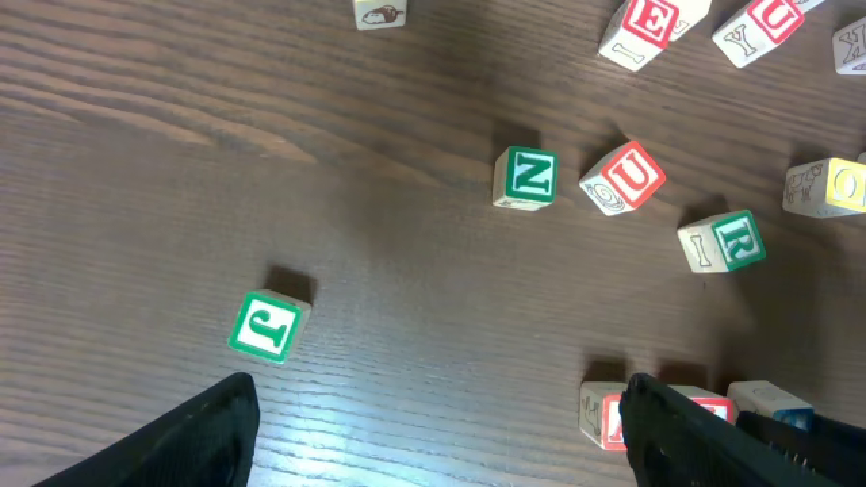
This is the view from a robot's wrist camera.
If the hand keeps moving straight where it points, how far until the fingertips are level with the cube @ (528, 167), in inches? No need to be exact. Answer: 7 in from the fingertips.
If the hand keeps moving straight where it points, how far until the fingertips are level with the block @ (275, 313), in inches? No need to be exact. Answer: 4 in from the fingertips.
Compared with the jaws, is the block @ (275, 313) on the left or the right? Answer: Left for the block @ (275, 313).
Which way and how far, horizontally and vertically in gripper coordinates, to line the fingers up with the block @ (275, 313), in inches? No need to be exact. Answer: Move 3 in left and 2 in down.
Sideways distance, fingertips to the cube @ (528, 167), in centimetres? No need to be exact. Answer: Probably 5 cm right.
